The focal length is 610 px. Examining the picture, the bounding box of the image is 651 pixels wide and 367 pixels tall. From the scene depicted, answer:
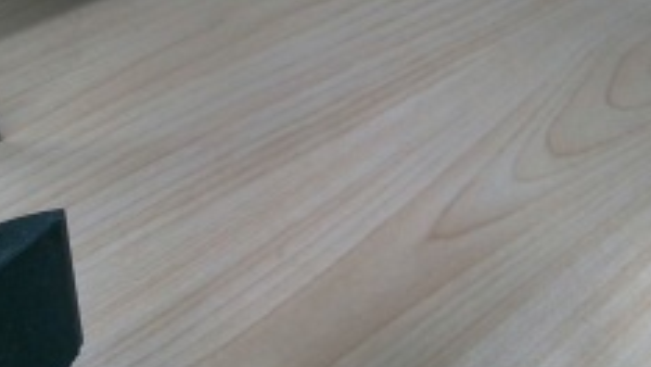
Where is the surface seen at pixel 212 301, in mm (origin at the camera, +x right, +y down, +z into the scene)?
(-19, 20, 101)

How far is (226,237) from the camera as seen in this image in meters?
0.111

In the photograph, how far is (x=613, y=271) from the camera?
10.2 centimetres

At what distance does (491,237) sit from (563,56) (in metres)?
0.062

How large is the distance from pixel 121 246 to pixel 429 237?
5.7 centimetres

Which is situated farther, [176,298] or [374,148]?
[374,148]

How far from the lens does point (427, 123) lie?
132 mm

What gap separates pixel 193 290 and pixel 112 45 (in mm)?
88

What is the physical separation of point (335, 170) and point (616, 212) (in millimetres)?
53

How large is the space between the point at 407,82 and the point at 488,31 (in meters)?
0.030

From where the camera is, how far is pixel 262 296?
0.102 metres

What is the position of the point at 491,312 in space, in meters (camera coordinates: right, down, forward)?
(0.026, 0.021, 0.097)

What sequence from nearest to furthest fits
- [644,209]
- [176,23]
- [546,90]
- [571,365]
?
[571,365] → [644,209] → [546,90] → [176,23]

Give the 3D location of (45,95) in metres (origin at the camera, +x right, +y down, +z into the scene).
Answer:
(-0.069, -0.022, 0.147)

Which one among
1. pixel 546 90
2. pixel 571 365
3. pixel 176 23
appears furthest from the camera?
pixel 176 23

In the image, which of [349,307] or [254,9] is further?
[254,9]

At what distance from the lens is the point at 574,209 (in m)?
0.112

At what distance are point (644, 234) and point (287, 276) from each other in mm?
63

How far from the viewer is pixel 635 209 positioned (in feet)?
0.364

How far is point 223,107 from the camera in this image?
0.459 feet

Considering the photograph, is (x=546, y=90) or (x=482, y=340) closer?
(x=482, y=340)

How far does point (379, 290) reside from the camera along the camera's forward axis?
0.101m

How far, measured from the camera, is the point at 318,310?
3.91 inches
